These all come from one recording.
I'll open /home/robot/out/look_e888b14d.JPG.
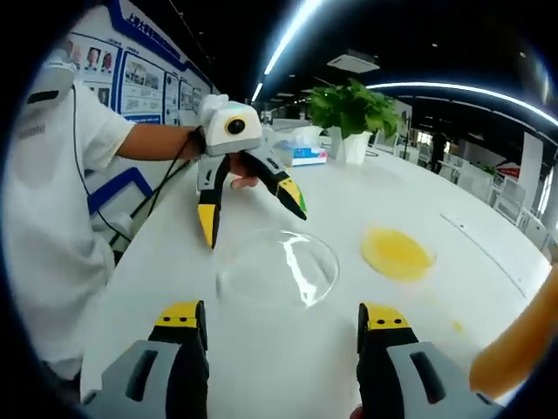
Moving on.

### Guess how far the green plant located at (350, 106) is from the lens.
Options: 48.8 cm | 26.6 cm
48.8 cm

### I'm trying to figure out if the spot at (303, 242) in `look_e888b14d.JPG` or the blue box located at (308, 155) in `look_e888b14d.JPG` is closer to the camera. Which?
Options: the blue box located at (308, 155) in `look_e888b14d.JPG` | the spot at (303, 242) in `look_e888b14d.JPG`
the spot at (303, 242) in `look_e888b14d.JPG`

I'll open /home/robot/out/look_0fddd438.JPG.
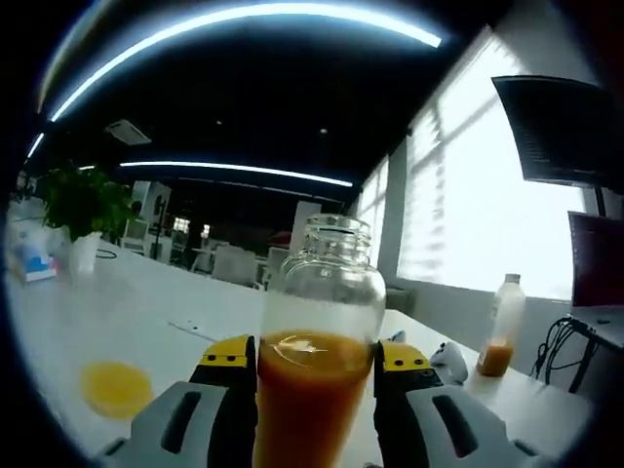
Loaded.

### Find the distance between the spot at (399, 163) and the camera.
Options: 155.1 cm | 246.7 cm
246.7 cm

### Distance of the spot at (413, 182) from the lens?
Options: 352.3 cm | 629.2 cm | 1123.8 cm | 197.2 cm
197.2 cm

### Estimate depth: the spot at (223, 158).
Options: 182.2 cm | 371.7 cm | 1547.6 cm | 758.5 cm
371.7 cm

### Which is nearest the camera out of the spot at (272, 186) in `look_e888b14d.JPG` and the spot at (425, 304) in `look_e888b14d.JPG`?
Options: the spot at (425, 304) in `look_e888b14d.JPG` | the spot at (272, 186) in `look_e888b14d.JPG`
the spot at (425, 304) in `look_e888b14d.JPG`

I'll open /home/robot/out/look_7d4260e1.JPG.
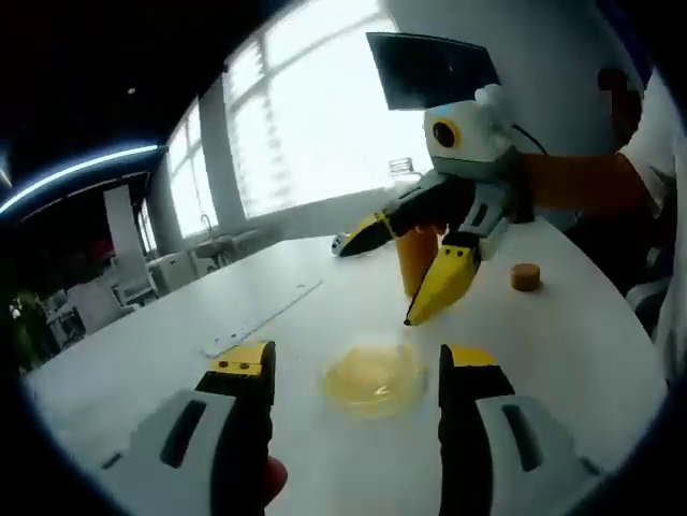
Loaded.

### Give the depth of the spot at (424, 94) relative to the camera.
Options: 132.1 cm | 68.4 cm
68.4 cm

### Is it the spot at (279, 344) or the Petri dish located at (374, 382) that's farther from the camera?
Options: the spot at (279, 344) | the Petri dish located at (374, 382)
the spot at (279, 344)

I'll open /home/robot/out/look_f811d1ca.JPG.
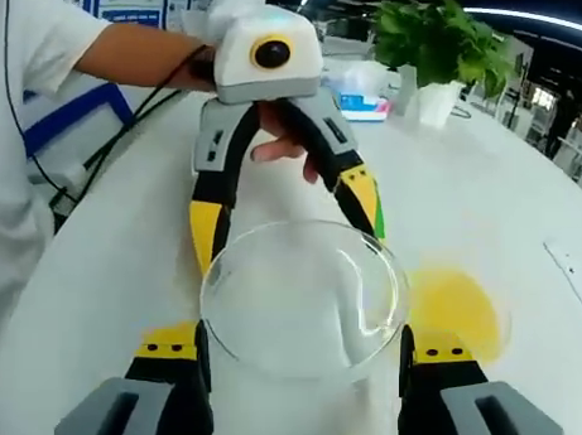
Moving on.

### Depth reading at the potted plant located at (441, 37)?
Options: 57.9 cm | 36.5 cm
36.5 cm

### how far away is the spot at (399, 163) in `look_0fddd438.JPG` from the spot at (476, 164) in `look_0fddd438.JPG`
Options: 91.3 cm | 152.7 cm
152.7 cm

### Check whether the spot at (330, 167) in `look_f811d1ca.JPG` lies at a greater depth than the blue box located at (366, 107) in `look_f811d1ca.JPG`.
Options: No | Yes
No

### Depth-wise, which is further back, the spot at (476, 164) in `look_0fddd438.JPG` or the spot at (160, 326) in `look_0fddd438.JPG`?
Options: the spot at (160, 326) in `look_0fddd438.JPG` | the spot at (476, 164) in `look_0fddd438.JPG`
the spot at (476, 164) in `look_0fddd438.JPG`

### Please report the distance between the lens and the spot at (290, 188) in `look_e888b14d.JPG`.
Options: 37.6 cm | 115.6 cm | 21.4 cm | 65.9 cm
21.4 cm

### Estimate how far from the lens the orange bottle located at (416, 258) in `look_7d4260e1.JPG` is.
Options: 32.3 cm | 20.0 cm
32.3 cm

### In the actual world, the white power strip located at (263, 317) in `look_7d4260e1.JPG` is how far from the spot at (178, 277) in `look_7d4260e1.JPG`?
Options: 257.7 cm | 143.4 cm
257.7 cm

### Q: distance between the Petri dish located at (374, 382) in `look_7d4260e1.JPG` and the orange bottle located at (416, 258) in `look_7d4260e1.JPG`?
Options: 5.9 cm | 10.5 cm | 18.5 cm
18.5 cm

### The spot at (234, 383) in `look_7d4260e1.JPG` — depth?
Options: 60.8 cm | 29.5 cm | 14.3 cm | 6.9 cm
6.9 cm

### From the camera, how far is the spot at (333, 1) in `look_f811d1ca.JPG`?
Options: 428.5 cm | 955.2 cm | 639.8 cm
428.5 cm

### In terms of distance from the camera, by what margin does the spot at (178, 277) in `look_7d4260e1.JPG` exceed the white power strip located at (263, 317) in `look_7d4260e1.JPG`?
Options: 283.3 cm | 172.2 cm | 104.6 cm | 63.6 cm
172.2 cm

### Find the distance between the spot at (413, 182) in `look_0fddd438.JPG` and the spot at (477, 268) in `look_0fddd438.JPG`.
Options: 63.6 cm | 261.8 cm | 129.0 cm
129.0 cm

